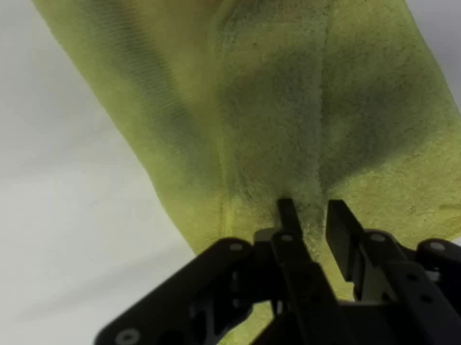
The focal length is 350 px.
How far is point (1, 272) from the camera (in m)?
0.21
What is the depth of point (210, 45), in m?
0.16
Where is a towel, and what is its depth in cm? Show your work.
Location: (276, 98)
Edge pixels: (147, 172), (416, 27)
Apparent size = √((416 - 147)² + (172 - 27)²) = 306 px
True size ≈ 14.4 cm
Depth = focal length · true size / apparent size = 350 · 14.4 / 306 = 16.5 cm
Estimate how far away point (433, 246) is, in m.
0.12
